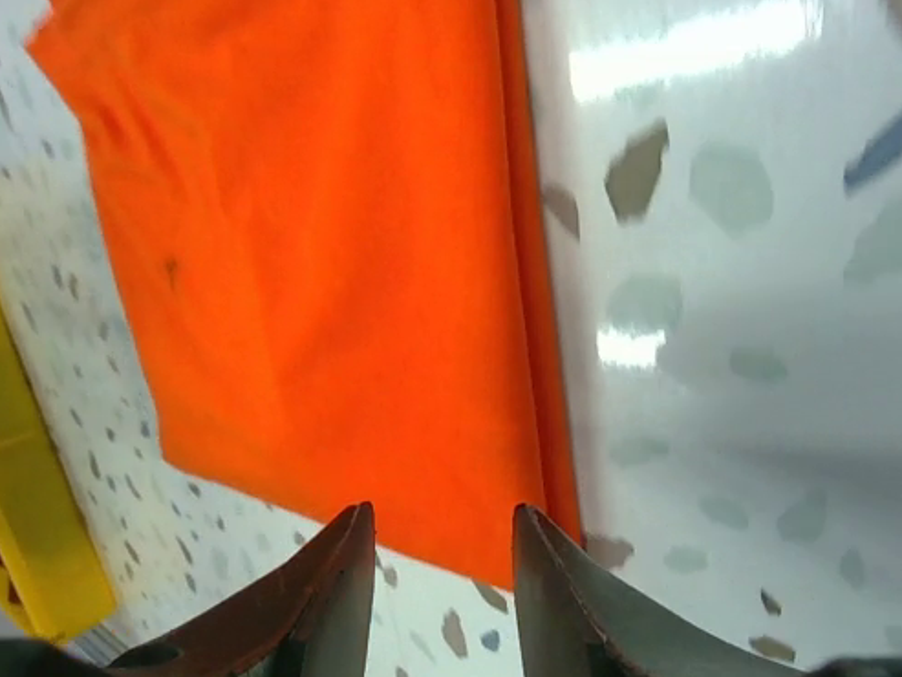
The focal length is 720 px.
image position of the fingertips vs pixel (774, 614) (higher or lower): higher
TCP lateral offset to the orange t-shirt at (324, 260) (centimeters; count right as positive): -3
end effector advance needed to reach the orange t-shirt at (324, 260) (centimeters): 8
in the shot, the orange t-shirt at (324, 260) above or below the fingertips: above
